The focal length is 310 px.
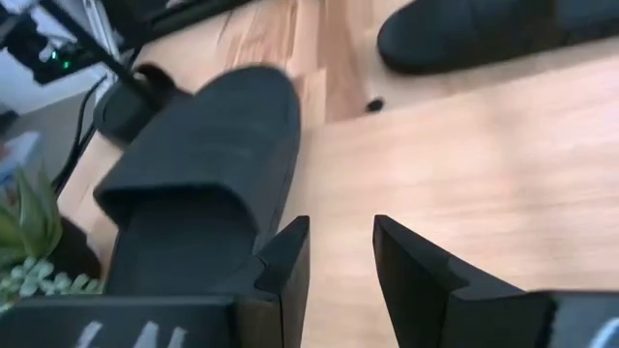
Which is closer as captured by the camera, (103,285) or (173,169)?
(173,169)

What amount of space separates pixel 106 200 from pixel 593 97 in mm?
270

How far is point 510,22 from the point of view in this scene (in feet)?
0.751

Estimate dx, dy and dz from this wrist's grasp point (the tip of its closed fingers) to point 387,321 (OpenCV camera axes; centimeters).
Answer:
(2.3, 5.0, 3.6)

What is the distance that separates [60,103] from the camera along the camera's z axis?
118.28 inches

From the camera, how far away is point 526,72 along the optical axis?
9.66 inches

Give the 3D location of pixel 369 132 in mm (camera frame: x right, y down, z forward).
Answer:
(37, -28, 209)

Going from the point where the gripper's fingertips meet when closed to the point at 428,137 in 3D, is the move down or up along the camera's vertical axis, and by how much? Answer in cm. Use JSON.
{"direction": "up", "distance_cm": 4.1}

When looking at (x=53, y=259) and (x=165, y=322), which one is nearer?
(x=165, y=322)

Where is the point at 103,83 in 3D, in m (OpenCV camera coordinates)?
(-0.378, -0.164, 0.556)

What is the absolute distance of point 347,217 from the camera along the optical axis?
18.2 centimetres

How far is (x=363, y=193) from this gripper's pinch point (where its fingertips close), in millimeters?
80

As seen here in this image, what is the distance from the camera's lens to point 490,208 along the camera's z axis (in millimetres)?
157

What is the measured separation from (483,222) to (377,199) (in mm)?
55

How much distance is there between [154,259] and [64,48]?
2.428 feet

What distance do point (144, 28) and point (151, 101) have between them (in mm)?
277

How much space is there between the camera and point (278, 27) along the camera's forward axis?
1.428 feet

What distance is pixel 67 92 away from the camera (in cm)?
307.0

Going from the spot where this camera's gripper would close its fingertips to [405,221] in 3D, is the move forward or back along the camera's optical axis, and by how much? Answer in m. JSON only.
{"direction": "forward", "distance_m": 0.059}

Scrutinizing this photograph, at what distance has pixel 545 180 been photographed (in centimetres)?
15.5

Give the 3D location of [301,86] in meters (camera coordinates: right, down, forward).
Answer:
(-0.015, -0.097, 0.344)

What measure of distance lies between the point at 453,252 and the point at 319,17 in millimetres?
358

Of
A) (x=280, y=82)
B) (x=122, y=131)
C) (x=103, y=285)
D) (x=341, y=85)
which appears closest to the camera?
(x=280, y=82)

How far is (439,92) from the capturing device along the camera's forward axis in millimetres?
267

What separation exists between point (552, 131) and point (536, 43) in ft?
0.395

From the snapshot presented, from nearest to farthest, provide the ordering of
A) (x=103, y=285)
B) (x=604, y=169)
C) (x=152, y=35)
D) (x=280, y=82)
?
1. (x=604, y=169)
2. (x=280, y=82)
3. (x=103, y=285)
4. (x=152, y=35)

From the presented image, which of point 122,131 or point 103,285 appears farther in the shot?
point 122,131
